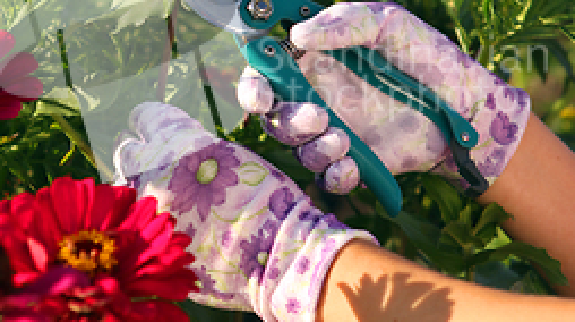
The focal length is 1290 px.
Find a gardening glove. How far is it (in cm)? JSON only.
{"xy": [381, 109], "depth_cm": 67.2}
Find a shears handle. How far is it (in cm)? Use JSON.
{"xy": [304, 91], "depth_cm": 62.5}
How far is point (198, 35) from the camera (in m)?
0.677
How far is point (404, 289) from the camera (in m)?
0.543
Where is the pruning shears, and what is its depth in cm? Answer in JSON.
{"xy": [290, 78], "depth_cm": 62.7}
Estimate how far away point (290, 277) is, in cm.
56.7
